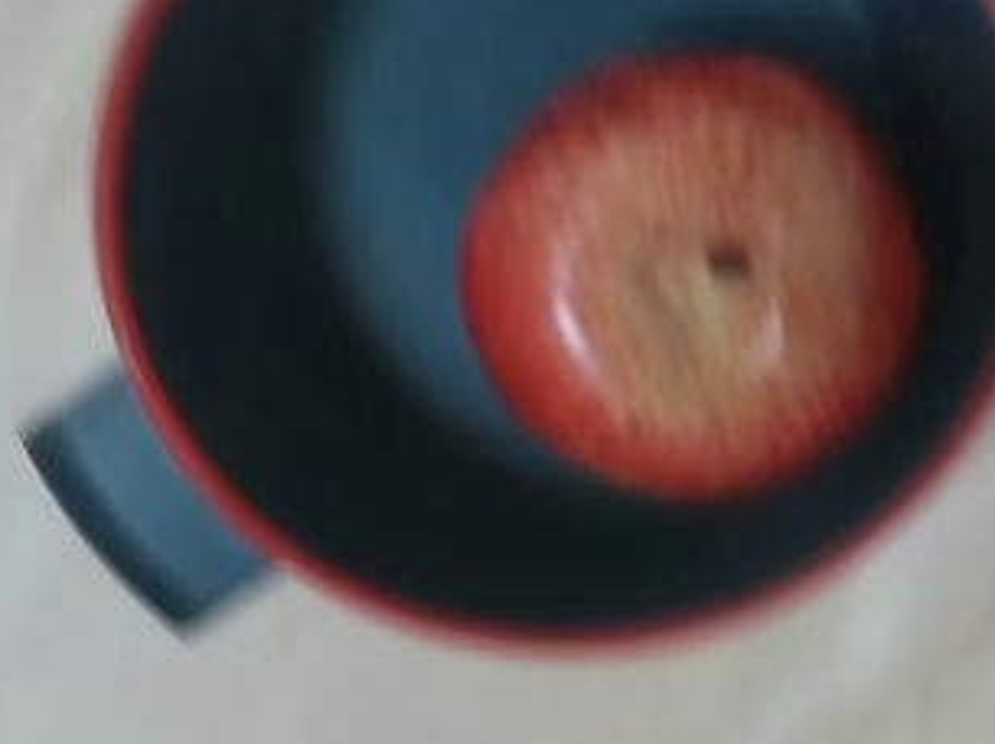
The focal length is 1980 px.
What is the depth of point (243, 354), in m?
0.341
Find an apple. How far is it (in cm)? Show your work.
Pixel: (686, 256)
Opposite edges: (535, 433), (853, 115)
Size in the image = √((853 − 535)² + (433 − 115)²) = 450 px
Physical size ≈ 7.1 cm
Distance = focal length × physical size ÷ size in the image = 1980 × 7.1 ÷ 450 = 31.2 cm
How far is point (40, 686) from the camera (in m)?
0.393
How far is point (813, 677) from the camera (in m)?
0.388
